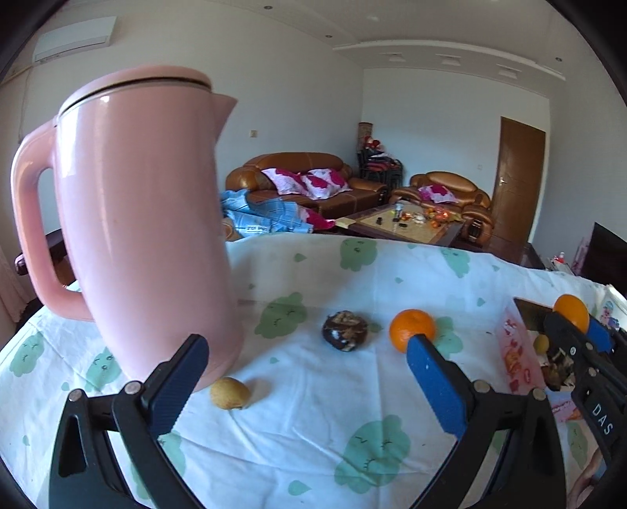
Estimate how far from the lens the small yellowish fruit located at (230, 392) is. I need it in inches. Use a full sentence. The range from the camera to the small yellowish fruit located at (230, 392) is 5.8 in.
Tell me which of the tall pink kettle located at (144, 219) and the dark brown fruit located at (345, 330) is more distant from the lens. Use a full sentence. Depth comparison of the tall pink kettle located at (144, 219) and the dark brown fruit located at (345, 330): the farther is the dark brown fruit.
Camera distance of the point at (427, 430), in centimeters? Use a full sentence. The estimated depth of the point at (427, 430) from the camera is 13.5 cm.
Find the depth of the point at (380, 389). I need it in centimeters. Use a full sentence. Relative to the camera, the point at (380, 389) sits at a depth of 17.4 cm.
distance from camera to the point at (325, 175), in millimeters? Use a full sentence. The point at (325, 175) lies at roughly 2769 mm from the camera.
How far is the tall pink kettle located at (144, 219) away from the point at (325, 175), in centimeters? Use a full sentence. Taking depth into account, the tall pink kettle located at (144, 219) and the point at (325, 175) are 289.5 cm apart.
